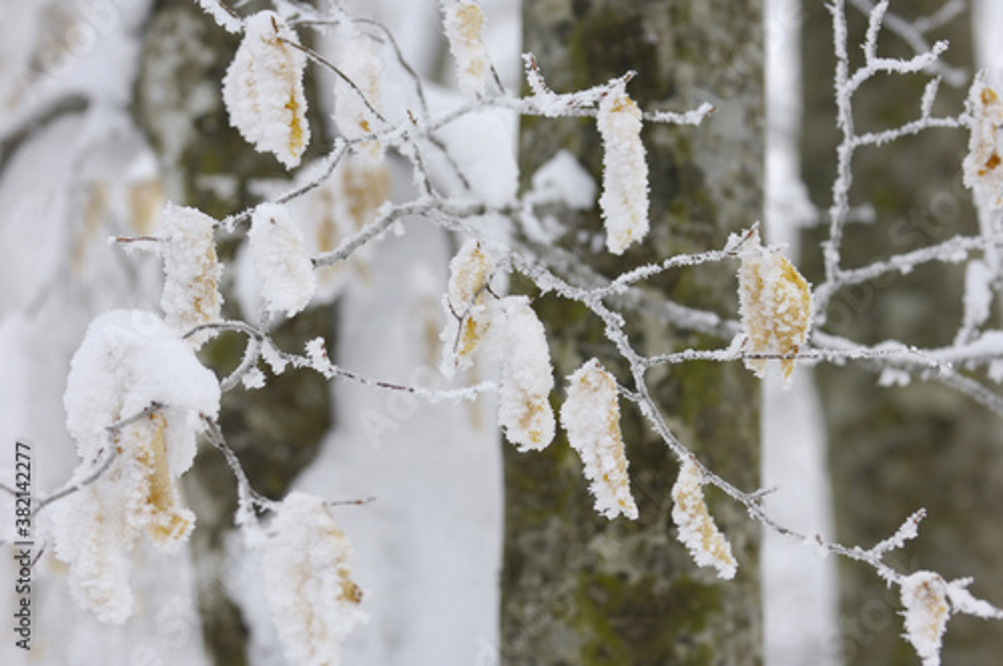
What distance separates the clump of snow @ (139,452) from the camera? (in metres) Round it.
About 0.57 m.
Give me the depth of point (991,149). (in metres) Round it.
I'd estimate 0.67 m.
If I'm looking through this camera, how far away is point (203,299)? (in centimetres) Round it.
I'd say 62 cm.
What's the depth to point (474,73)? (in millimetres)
644 mm or so.
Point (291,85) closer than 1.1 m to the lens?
Yes.
